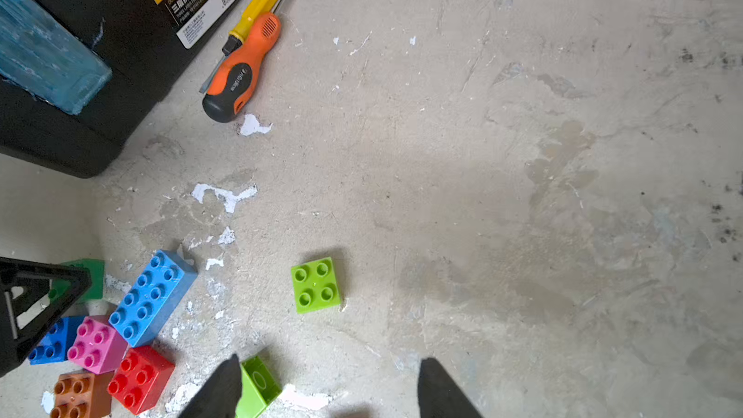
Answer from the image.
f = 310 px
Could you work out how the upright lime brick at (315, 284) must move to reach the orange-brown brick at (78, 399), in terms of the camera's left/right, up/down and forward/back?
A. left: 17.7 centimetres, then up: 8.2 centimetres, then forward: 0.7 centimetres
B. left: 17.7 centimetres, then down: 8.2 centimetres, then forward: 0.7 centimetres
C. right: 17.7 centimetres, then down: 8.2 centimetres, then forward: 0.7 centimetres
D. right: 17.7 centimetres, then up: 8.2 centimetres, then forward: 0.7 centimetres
B
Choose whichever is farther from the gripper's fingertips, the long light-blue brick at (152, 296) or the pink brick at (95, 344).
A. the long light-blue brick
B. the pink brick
B
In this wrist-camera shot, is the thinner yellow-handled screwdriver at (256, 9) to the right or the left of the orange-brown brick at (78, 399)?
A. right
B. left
A
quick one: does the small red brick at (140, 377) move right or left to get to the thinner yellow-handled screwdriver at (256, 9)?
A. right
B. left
A
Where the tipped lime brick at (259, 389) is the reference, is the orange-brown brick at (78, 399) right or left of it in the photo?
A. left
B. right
A
